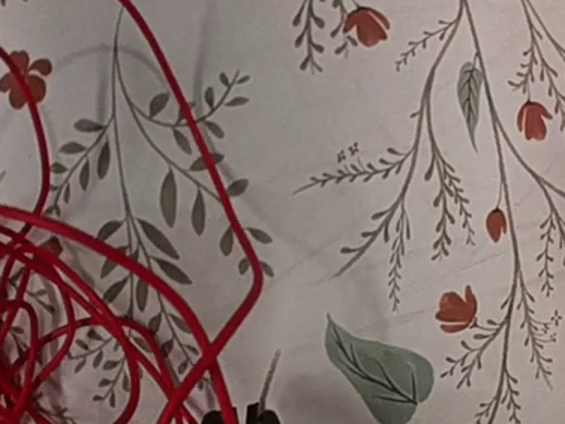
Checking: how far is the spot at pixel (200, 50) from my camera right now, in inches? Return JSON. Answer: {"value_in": 4.9}
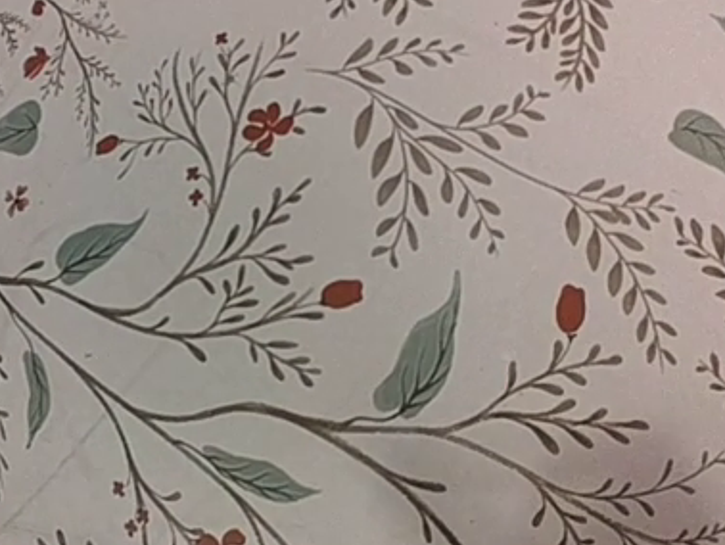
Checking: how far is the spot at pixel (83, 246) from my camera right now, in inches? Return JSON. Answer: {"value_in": 6.7}
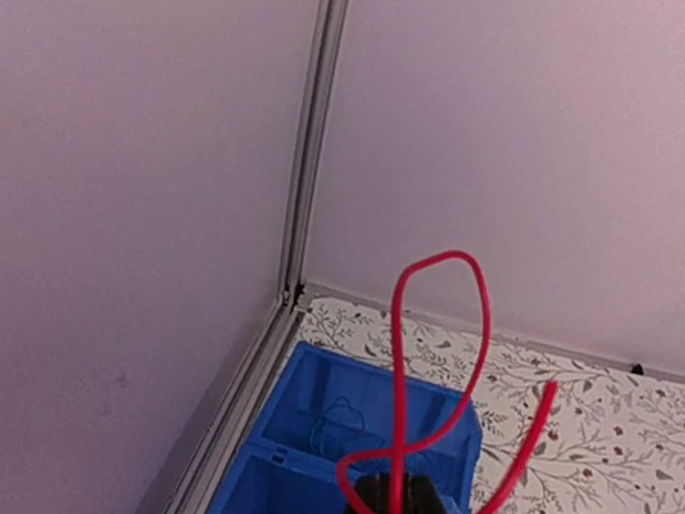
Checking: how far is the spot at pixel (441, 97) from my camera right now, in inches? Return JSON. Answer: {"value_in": 25.7}
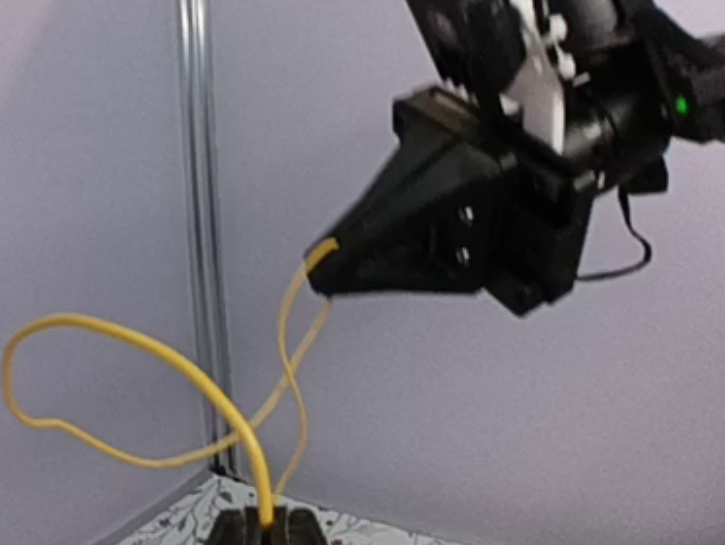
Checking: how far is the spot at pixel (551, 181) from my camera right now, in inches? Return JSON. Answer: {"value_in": 9.8}
